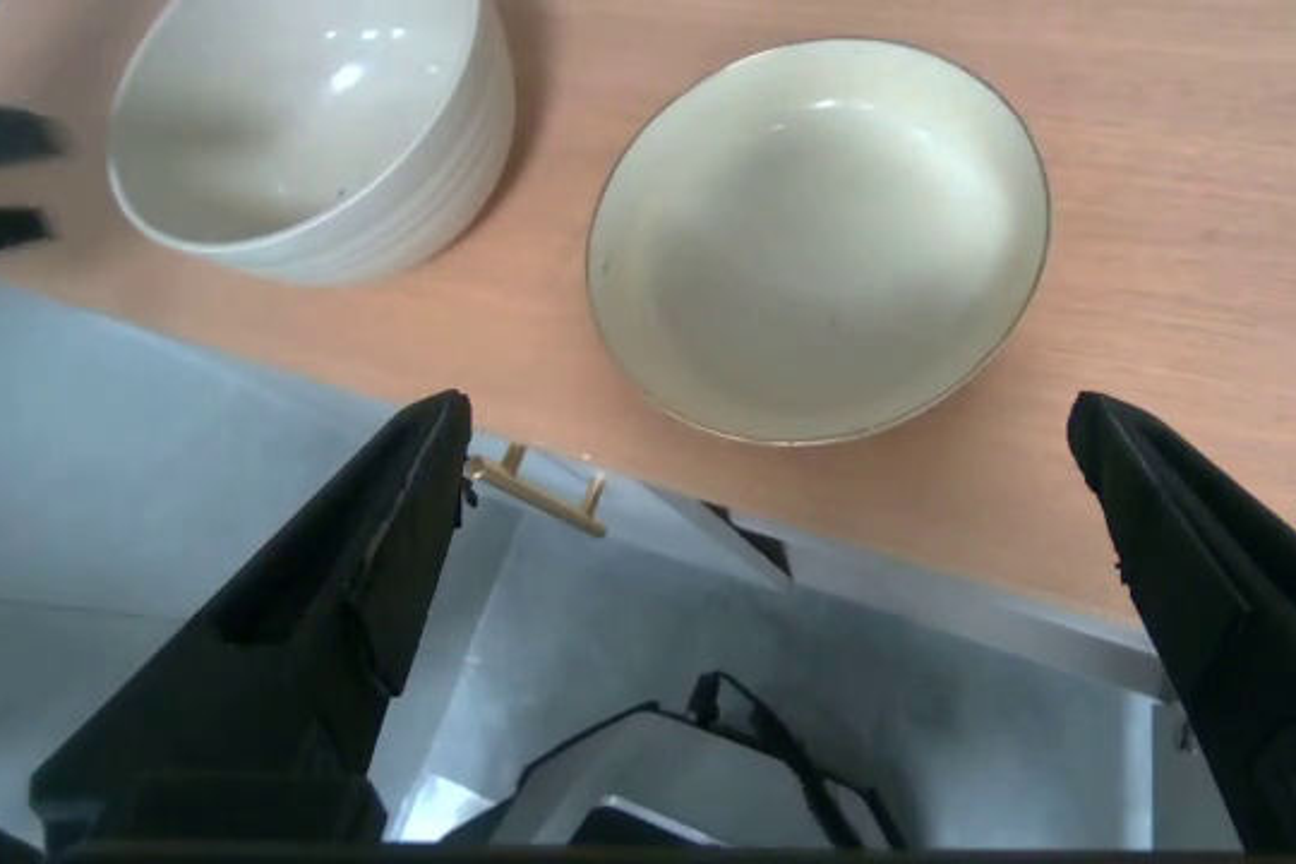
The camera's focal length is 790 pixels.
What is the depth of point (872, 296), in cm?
25.7
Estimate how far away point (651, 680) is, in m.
0.987
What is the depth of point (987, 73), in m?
0.284
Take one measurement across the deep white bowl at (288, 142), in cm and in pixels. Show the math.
Actual size ≈ 13.8 cm
Opposite edges: (106, 142), (512, 142)
Size in the image = 512 - 106 = 406 px
